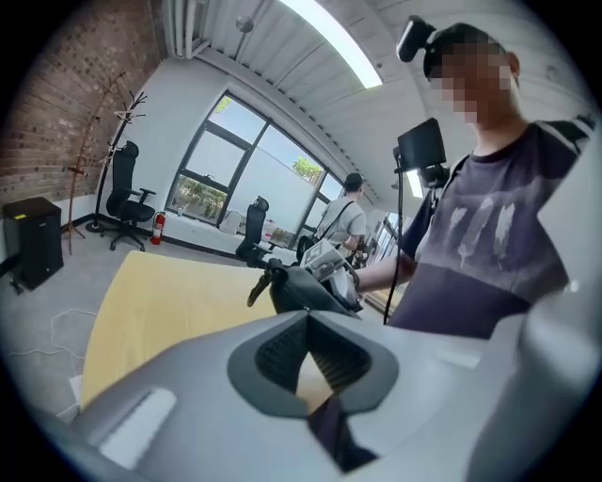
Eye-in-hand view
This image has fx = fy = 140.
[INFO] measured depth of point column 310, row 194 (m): 3.09
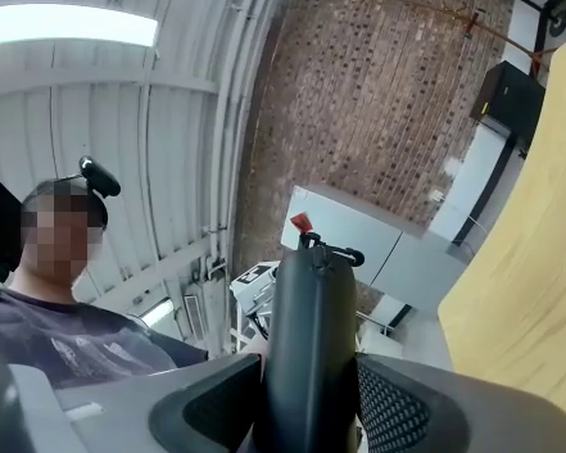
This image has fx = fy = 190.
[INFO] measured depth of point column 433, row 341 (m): 1.09
